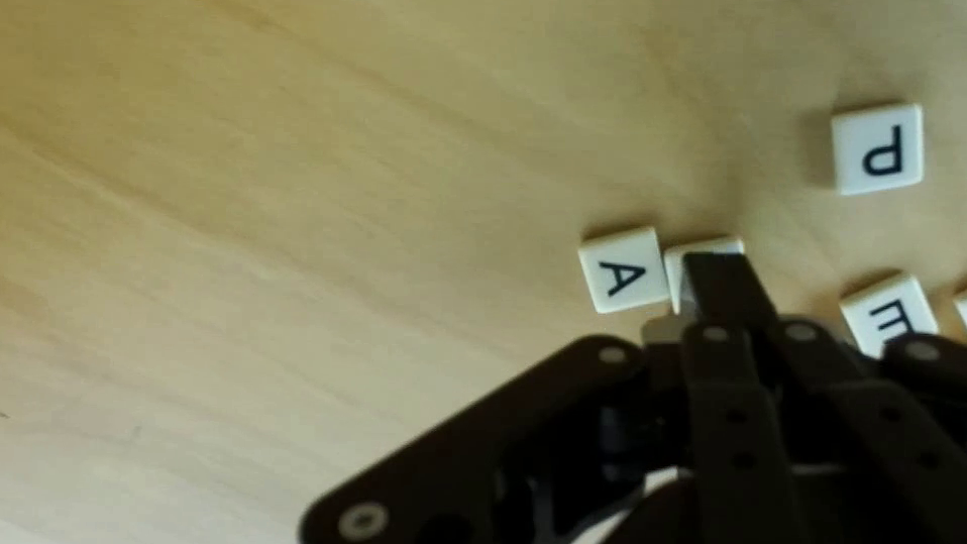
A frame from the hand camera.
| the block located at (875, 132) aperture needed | 1.9 cm |
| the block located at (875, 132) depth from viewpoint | 16.2 cm |
